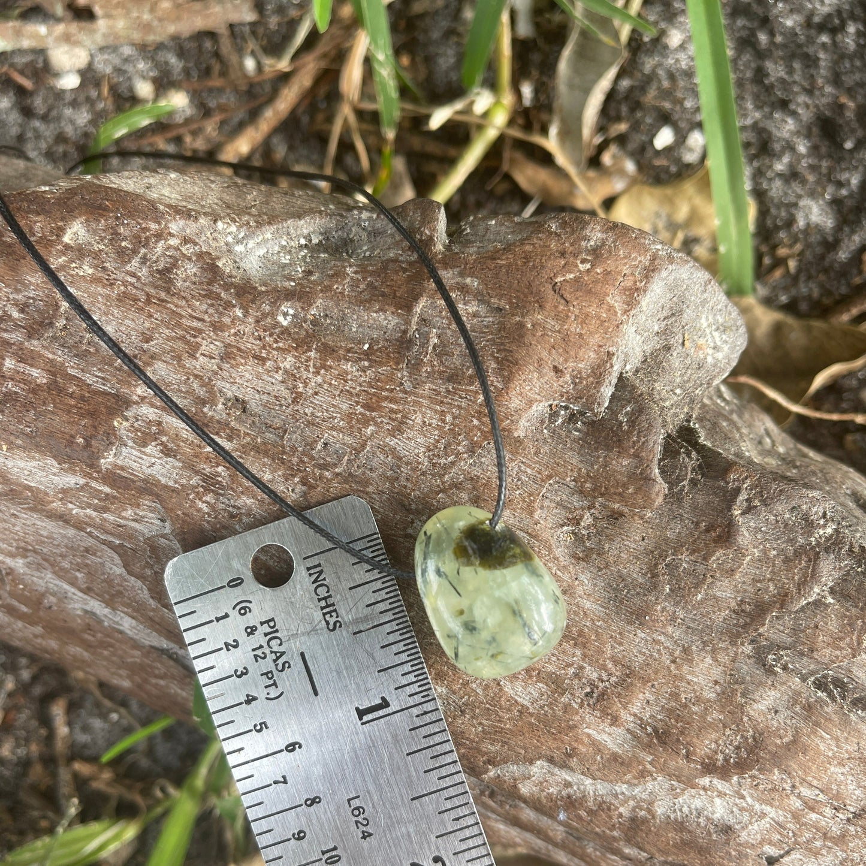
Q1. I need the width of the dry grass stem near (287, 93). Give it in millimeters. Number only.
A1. 4

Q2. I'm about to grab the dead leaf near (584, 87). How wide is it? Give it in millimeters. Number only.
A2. 10

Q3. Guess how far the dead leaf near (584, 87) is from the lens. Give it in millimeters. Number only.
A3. 204

